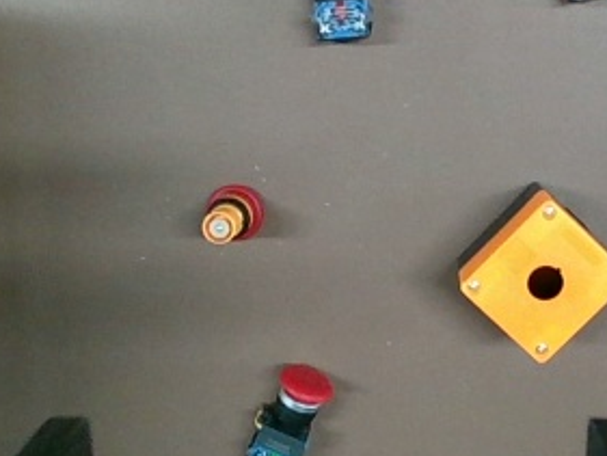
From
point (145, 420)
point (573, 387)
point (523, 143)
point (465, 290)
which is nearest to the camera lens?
point (465, 290)

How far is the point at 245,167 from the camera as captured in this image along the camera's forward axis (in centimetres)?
57.0

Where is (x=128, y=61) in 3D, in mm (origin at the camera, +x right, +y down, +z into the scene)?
(-114, -111, 564)

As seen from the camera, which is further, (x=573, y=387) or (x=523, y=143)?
(x=573, y=387)

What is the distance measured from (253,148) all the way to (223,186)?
0.112 ft

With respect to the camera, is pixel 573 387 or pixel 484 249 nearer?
pixel 484 249

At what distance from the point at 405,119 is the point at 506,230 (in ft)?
0.334

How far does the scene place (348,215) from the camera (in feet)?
1.862

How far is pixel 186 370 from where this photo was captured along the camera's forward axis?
2.006 ft

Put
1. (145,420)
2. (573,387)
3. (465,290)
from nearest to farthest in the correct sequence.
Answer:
(465,290) < (573,387) < (145,420)

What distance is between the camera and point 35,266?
0.609m

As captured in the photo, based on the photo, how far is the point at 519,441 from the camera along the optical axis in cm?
59.0

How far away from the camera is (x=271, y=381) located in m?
0.605

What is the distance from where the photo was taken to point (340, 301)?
0.583m

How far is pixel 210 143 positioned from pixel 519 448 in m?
0.303

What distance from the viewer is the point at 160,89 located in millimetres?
566

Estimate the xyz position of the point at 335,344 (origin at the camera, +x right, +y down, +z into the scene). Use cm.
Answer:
(2.4, 8.0, 59.1)

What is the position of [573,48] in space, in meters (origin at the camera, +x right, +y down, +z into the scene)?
(0.175, -0.116, 0.519)

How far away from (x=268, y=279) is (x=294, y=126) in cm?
10.8

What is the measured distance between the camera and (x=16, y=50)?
1.883 ft

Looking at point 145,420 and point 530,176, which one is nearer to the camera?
point 530,176

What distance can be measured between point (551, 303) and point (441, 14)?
0.643ft

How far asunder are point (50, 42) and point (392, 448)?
0.363m
